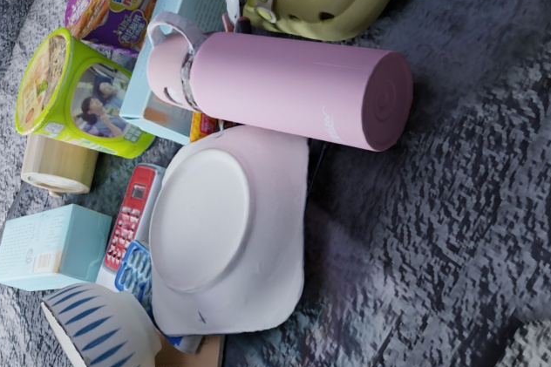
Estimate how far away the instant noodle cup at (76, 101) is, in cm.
80.6
